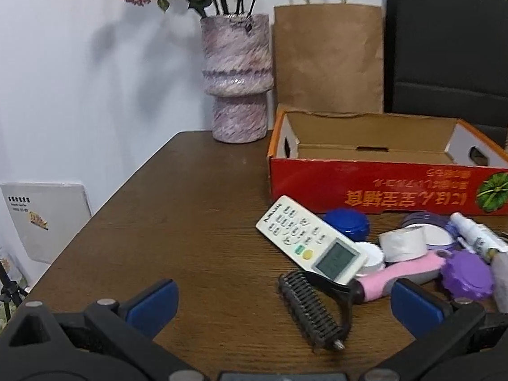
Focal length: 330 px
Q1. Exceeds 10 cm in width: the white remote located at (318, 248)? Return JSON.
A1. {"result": false}

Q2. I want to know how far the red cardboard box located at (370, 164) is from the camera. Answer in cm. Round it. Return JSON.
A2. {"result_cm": 36}

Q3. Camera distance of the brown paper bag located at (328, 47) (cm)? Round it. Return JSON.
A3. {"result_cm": 57}

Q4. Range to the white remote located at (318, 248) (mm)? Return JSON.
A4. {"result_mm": 310}

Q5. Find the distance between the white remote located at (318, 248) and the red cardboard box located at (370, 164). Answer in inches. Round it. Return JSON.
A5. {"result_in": 5}

